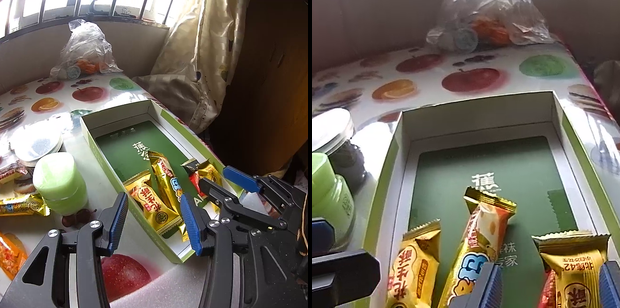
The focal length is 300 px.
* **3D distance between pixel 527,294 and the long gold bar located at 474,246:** 1.6 inches
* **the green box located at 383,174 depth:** 8.7 inches
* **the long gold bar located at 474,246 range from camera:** 6.4 inches
